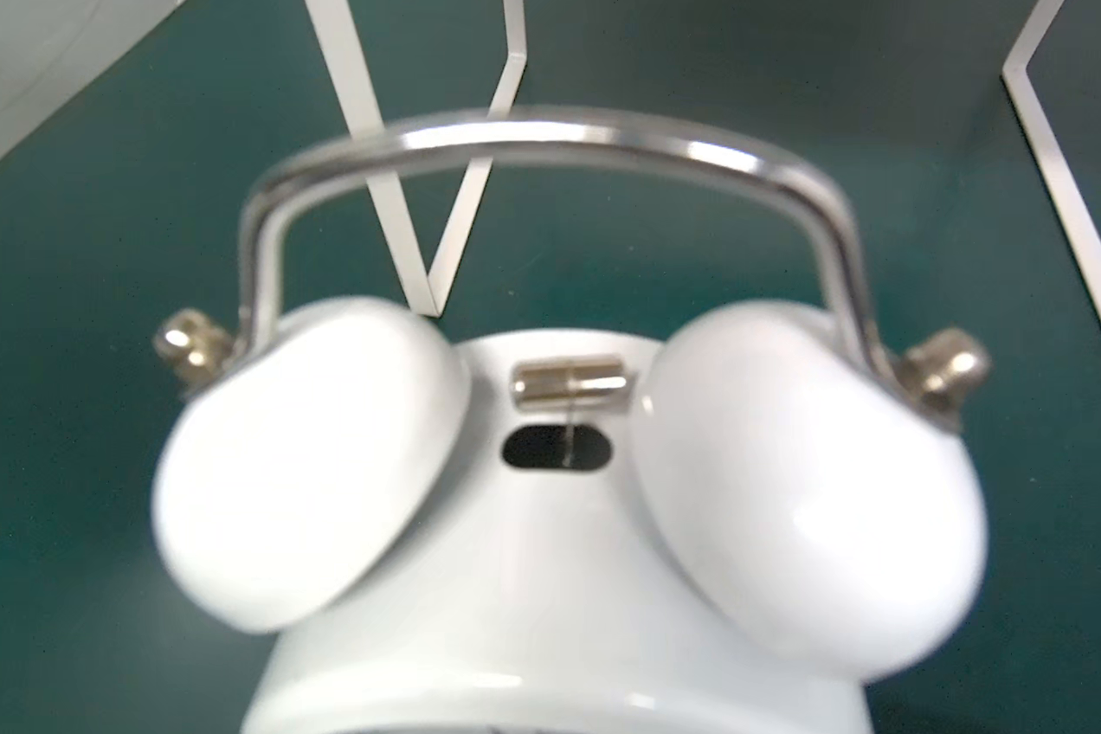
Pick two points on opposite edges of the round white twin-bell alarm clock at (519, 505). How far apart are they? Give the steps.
Real size ≈ 9.0 cm
Endpoints: (153, 499), (983, 513)
Size in the image = sqrt((983 - 153)^2 + (513 - 499)^2) = 830 px
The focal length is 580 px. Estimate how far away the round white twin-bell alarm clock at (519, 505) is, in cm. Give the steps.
Depth = focal length * real size / size in the image = 580 * 9.0 / 830 = 6.3 cm
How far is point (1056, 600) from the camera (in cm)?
19.0
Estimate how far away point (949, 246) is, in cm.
27.7
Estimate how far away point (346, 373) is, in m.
0.07
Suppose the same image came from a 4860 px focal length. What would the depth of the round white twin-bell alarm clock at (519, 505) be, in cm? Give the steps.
Depth = focal length * real size / size in the image = 4860 * 9.0 / 830 = 52.7 cm
